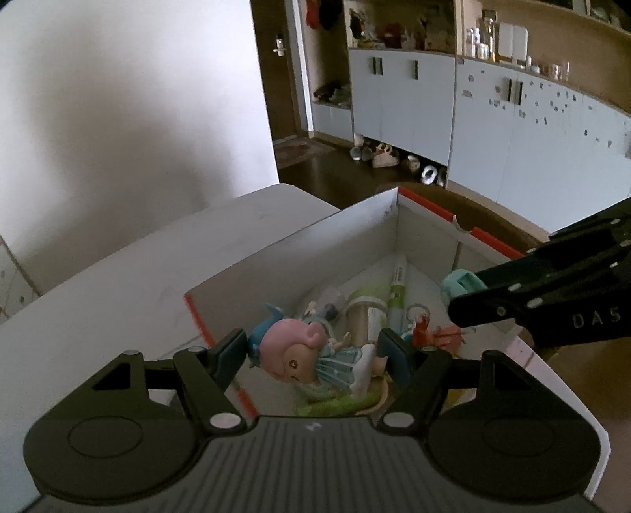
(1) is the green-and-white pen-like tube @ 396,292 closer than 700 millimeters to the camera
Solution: Yep.
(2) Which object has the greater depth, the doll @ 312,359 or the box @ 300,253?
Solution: That's the box.
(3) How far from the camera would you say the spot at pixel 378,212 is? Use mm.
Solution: The camera is 339 millimeters from the spot at pixel 378,212.
